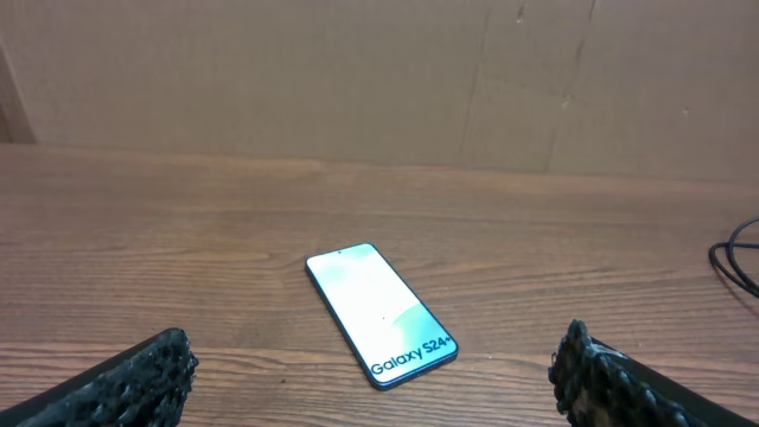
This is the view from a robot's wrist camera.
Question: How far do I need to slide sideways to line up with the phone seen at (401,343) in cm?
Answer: 1.6 cm right

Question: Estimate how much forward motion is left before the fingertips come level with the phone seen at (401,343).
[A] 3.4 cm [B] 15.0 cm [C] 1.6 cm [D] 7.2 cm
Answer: B

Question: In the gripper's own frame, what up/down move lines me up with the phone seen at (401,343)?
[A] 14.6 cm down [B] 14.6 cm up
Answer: A

